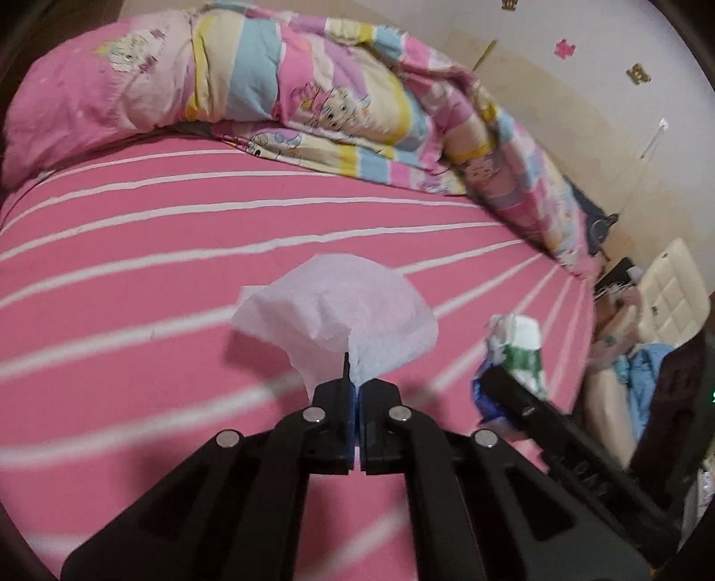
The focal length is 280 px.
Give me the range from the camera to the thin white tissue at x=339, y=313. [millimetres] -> 121
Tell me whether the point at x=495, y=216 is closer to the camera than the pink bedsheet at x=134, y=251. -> No
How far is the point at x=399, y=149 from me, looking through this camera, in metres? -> 0.481
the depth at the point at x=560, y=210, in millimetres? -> 639
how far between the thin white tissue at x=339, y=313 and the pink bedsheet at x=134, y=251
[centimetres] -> 19.9
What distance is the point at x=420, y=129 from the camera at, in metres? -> 0.466
